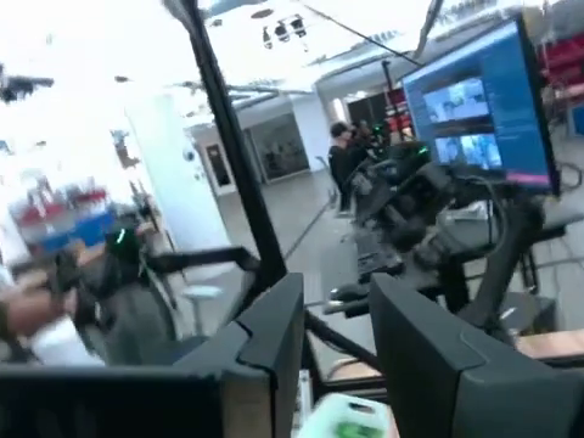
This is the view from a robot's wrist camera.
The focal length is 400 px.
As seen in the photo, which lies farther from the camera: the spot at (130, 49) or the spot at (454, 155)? the spot at (130, 49)
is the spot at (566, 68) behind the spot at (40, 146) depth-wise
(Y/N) Y
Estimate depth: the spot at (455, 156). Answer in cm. 132 centimeters
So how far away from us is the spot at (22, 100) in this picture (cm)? 417 centimeters
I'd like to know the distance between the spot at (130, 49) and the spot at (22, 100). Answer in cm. 126 centimeters
